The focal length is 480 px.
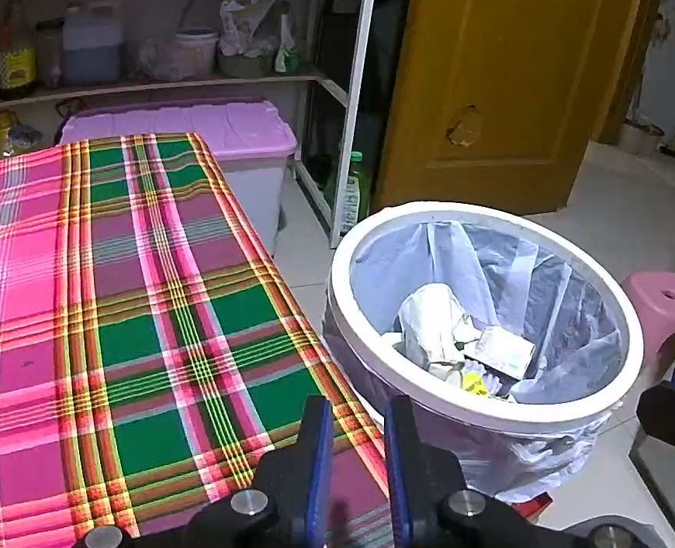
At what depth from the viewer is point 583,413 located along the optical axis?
0.245m

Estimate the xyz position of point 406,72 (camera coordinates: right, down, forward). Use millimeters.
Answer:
(159, -483, 1061)

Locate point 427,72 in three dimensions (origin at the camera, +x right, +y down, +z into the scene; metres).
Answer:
(0.215, -0.494, 1.078)

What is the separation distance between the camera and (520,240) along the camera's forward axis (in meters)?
0.425

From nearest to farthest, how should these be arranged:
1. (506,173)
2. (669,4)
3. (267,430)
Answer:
(267,430) < (506,173) < (669,4)

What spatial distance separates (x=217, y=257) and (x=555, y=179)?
4.903ft

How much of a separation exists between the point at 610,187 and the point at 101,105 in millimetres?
2086

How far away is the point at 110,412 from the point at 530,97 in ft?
4.485

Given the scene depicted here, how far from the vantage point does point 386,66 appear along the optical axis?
3.760 feet

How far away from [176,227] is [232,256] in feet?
0.200

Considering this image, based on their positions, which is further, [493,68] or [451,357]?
[493,68]

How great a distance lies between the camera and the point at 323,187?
1380 millimetres

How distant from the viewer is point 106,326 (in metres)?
0.273

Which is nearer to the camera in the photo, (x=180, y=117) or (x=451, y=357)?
(x=451, y=357)

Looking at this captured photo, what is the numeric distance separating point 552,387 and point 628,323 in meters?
0.107

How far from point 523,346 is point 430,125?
0.896 metres

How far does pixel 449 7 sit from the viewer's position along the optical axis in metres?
0.983

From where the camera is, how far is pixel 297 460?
0.302 ft

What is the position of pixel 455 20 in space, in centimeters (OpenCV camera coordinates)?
(27.5, -61.5, 101.1)

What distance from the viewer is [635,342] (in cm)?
30.0

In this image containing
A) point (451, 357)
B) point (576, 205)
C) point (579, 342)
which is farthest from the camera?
point (576, 205)

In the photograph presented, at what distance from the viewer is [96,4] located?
3.079ft

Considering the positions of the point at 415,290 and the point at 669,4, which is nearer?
the point at 415,290
